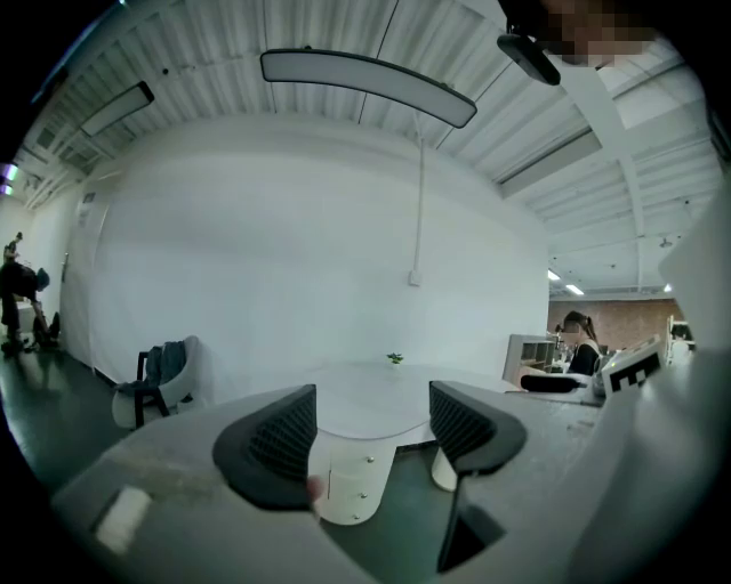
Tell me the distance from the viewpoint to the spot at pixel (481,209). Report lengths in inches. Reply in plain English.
The distance from the camera to the spot at pixel (481,209) is 50.1 inches.
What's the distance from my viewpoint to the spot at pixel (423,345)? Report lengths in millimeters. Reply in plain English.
The z-distance from the camera to the spot at pixel (423,345) is 1084 millimeters.
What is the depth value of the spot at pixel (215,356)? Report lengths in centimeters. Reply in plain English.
The spot at pixel (215,356) has a depth from the camera of 79.5 centimeters.
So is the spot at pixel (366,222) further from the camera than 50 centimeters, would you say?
Yes
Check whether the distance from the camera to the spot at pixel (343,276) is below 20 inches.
No
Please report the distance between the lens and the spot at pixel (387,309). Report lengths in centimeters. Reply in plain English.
The spot at pixel (387,309) lies at roughly 103.8 centimeters from the camera.
